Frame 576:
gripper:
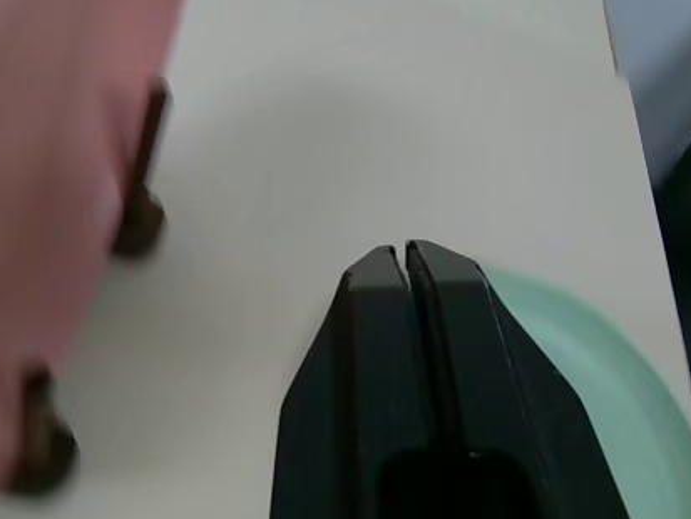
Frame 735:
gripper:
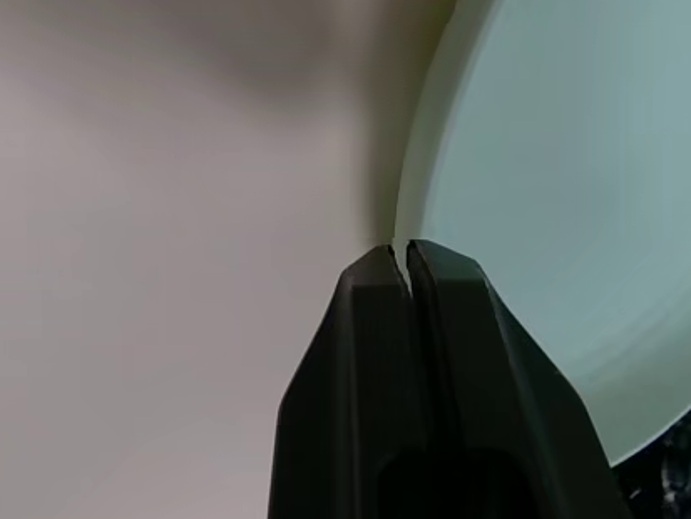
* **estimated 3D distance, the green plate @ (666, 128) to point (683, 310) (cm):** 6.3
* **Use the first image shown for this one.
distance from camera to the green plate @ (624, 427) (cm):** 32.6
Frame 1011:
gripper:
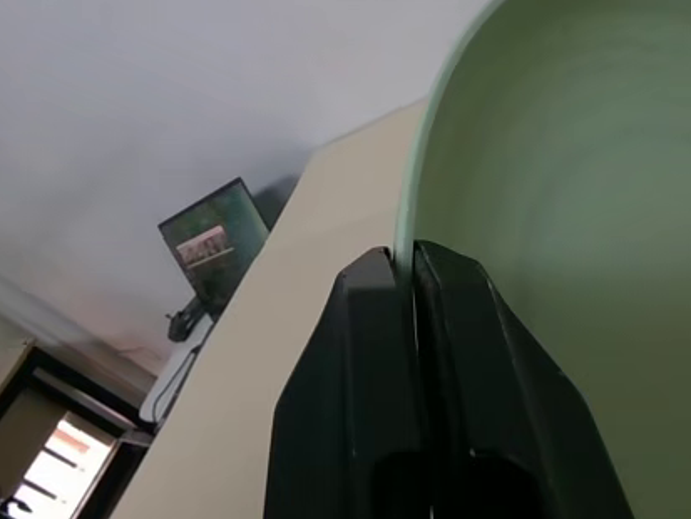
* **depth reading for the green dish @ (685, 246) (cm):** 14.9
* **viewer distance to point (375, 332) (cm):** 7.5
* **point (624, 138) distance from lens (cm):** 14.7
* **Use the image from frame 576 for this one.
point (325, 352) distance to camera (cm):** 7.2
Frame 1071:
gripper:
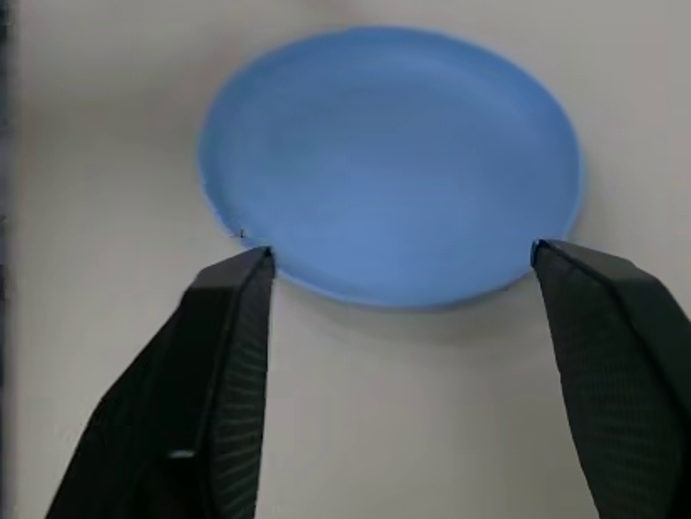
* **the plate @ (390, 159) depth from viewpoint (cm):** 33.3
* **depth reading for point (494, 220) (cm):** 30.9
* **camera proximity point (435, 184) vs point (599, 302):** point (599, 302)
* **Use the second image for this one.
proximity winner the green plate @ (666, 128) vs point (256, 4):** point (256, 4)
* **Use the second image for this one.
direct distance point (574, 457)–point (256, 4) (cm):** 9.4
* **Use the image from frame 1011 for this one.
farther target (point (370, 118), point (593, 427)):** point (370, 118)
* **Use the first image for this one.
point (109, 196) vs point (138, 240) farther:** point (138, 240)
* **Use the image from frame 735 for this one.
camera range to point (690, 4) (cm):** 15.7
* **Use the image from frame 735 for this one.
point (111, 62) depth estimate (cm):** 11.3
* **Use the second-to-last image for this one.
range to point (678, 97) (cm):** 15.3
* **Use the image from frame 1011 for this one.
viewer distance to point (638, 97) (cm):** 14.8
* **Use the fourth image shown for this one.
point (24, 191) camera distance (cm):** 32.5
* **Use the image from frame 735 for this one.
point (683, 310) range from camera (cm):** 20.9
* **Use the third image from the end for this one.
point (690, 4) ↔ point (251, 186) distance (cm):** 11.6
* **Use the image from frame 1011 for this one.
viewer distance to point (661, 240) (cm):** 14.7
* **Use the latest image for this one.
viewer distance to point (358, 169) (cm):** 32.9
